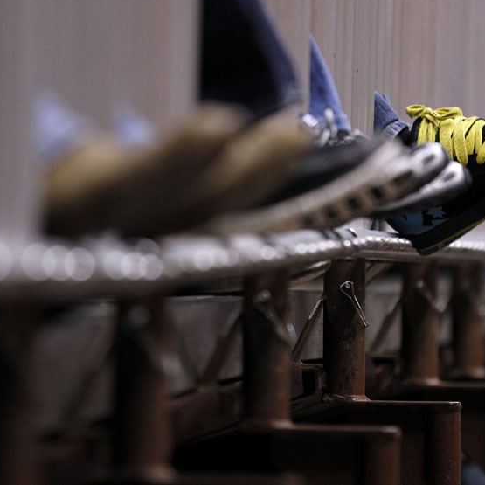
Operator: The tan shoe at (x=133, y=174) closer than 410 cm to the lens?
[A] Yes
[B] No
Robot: [A] Yes
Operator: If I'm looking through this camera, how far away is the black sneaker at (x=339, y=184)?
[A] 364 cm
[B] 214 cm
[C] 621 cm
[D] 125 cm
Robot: [B] 214 cm
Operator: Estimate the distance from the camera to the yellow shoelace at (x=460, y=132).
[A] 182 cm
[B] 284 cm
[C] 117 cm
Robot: [B] 284 cm
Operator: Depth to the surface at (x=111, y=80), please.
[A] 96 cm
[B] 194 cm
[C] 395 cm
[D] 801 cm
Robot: [B] 194 cm
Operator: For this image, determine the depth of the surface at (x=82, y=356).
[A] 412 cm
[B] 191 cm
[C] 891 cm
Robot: [B] 191 cm
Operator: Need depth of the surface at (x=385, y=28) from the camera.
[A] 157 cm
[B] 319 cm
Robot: [B] 319 cm
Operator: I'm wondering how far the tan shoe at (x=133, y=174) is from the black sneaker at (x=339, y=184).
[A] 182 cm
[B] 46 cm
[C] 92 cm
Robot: [B] 46 cm
